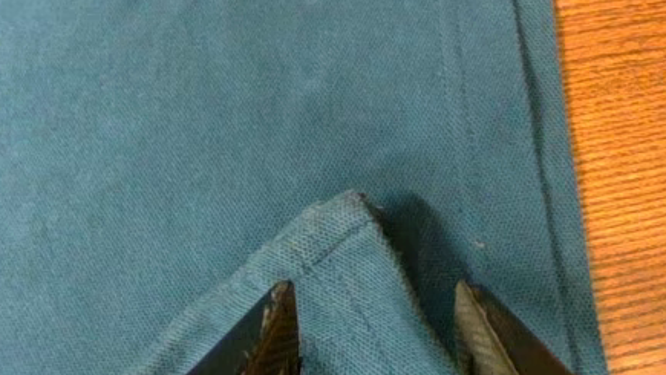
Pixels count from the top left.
Say the depth of the blue fabric at (x=228, y=39).
~0.166 m
The blue fabric at (x=228, y=39), relative to the gripper: left side or right side?
left
Find the gripper-frame vertical offset from the pointing axis to the blue fabric at (x=228, y=39).
up: 0.028 m
